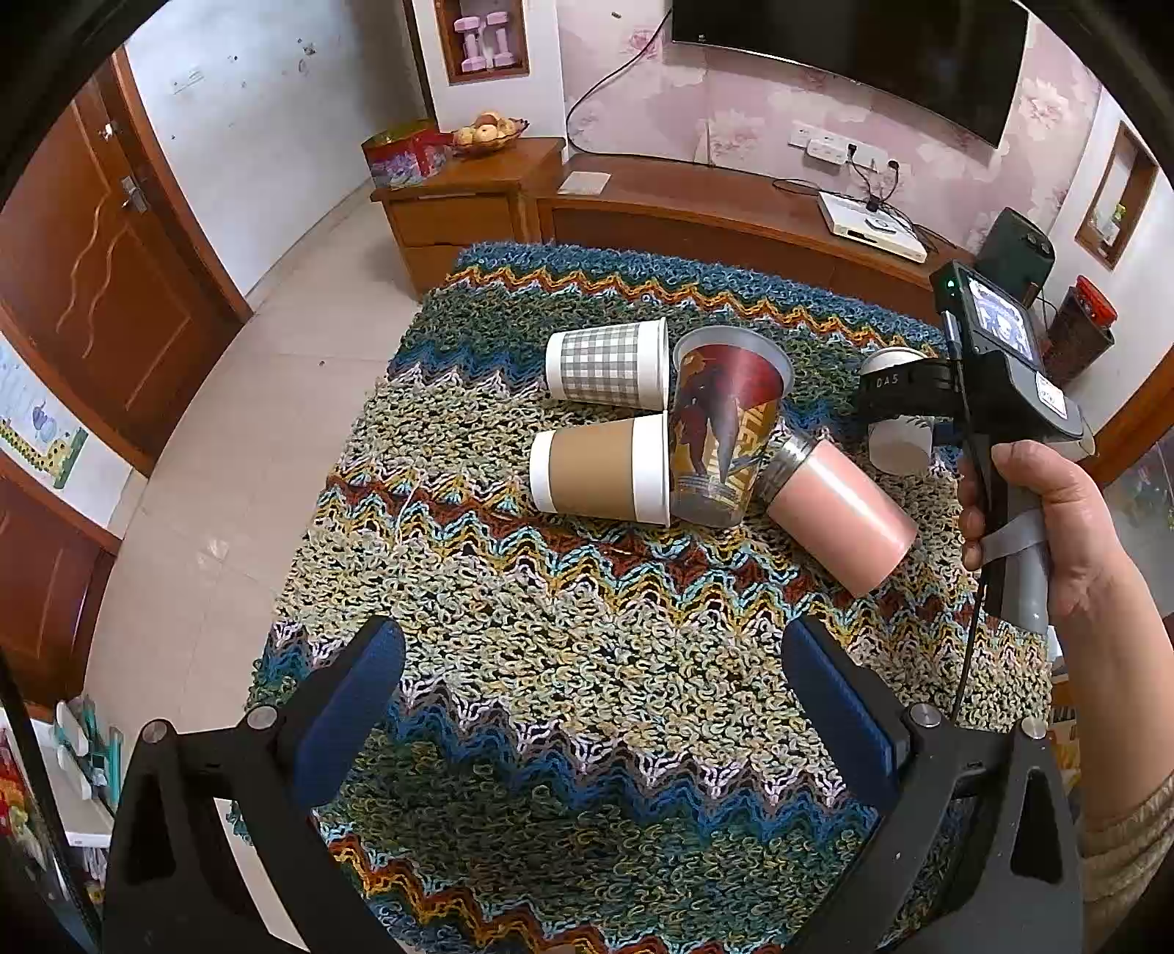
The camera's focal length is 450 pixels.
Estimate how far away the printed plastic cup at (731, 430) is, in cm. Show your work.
Real size ≈ 6.2 cm
Opposite edges: (672, 409), (765, 442)
Size in pixels = √((765 - 672)² + (442 - 409)²) = 99 px
Distance from the camera = focal length × real size / size in pixels = 450 × 6.2 / 99 = 28.2 cm
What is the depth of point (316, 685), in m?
0.077
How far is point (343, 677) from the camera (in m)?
0.081
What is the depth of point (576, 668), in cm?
26.2
